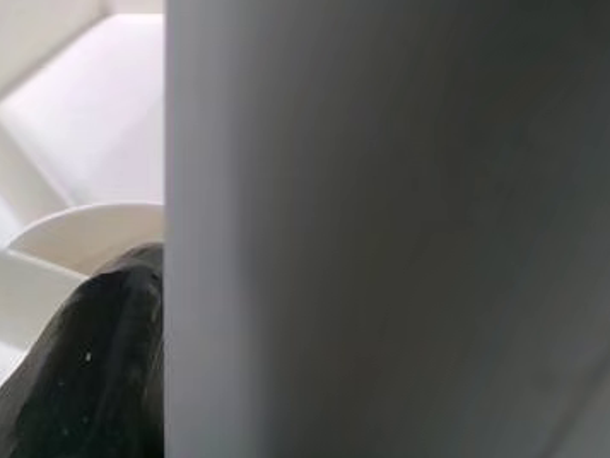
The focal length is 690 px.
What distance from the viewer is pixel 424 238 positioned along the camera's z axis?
0.058 meters

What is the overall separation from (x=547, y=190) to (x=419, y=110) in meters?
0.012

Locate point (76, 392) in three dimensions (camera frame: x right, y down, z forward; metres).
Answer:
(-0.020, 0.014, 0.059)

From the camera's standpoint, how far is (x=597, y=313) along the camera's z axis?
60 mm

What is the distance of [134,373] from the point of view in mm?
62

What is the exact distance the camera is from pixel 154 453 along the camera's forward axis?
0.061m

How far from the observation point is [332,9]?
0.173ft

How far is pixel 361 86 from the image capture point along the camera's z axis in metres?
0.054

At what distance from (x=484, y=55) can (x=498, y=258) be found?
1.7cm

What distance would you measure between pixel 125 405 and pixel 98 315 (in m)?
0.011

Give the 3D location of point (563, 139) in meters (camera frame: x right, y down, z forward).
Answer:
(0.019, -0.007, 0.054)

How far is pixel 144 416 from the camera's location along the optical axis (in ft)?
0.198

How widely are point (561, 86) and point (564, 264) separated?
0.015 meters

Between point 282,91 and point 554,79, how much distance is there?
2.1cm

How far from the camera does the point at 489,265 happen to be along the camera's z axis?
58mm

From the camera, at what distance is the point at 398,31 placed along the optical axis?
2.04 inches

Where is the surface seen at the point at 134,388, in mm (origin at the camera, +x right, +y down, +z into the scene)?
(-15, 14, 61)
